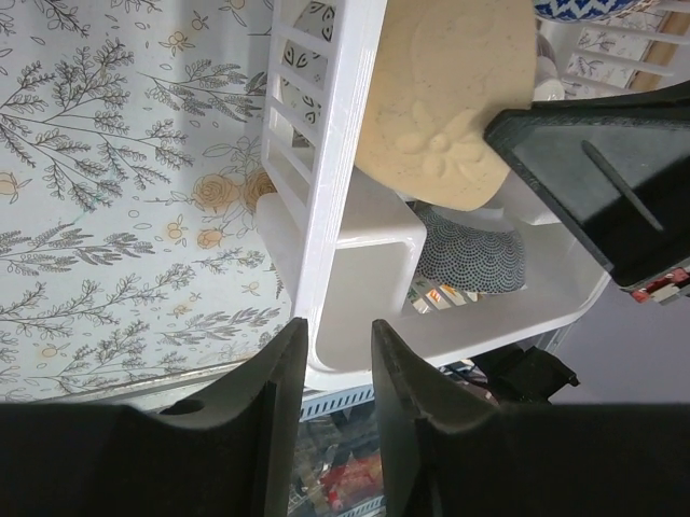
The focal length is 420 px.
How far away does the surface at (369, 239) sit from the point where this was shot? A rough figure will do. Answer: Maybe 26 cm.
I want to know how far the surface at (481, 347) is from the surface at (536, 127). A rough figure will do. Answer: About 21 cm.
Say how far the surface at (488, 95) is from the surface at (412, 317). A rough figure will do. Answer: Best guess: 19 cm.
